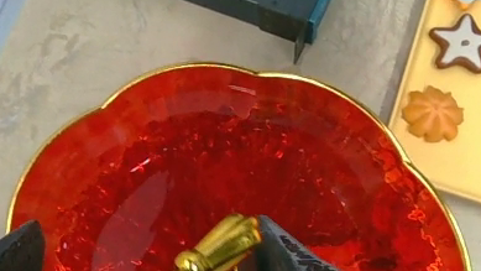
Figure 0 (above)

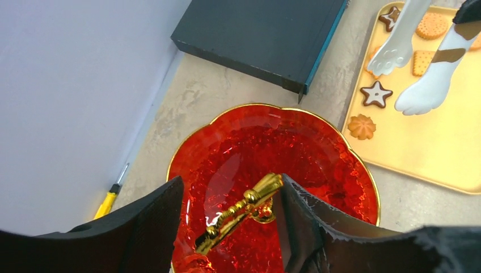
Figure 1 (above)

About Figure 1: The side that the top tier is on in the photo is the right.
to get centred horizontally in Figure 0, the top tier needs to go left.
